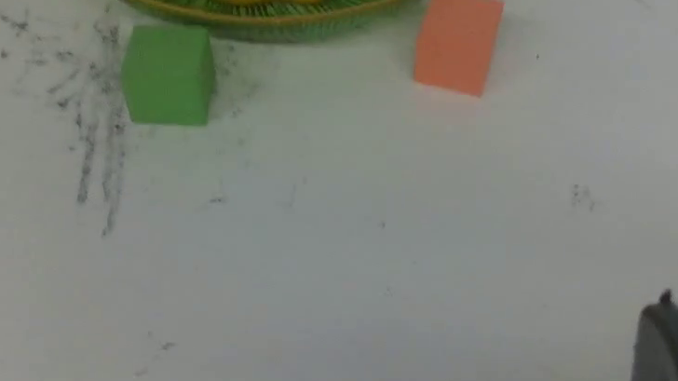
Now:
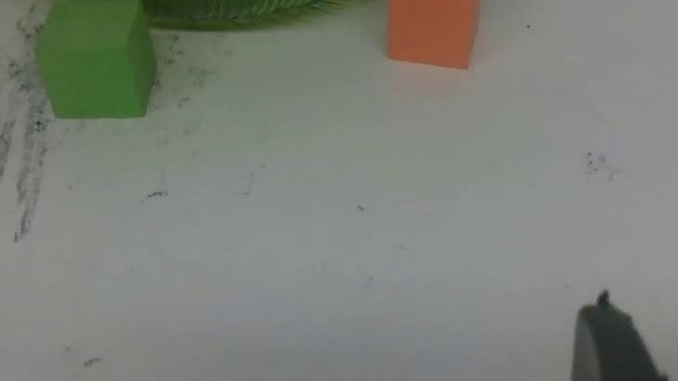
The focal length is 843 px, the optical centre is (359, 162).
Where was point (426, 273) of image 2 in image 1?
[433, 287]
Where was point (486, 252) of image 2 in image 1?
[483, 272]
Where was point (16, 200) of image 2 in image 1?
[102, 199]
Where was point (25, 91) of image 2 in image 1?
[105, 94]
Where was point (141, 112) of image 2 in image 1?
[203, 121]
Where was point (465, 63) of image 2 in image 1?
[479, 91]
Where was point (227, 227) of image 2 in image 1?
[274, 235]
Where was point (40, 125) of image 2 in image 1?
[119, 128]
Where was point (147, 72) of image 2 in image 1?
[209, 86]
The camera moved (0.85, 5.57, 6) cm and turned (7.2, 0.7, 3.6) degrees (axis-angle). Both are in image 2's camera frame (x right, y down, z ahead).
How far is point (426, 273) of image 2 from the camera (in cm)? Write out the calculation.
Same point in image 1: (433, 287)
Lens distortion: small
Without the rotation = (433, 287) rotated by (-7.2, -0.7, -3.6) degrees = (436, 393)
Disparity in y = 393 - 273 = 120 px
Pixels from centre = 393 - 162 = 231 px
Depth = (focal length × move down - pixels from centre × move ahead) / disparity = (843 × 5.57 - 231 × 6) / 120 = (4695.51 - 1386) / 120 = 3309.51 / 120 = 27.6 cm
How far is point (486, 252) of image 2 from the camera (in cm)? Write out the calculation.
Same point in image 1: (483, 272)
Lens distortion: small
Without the rotation = (483, 272) rotated by (-7.2, -0.7, -3.6) degrees = (486, 374)
Disparity in y = 374 - 252 = 122 px
Pixels from centre = 374 - 162 = 212 px
Depth = (focal length × move down - pixels from centre × move ahead) / disparity = (843 × 5.57 - 212 × 6) / 122 = (4695.51 - 1272) / 122 = 3423.51 / 122 = 28.1 cm
